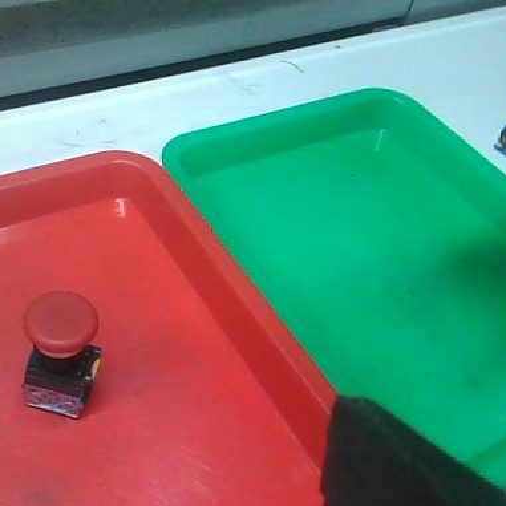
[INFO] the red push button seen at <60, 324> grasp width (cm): 3.7
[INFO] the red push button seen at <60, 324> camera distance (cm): 32.8
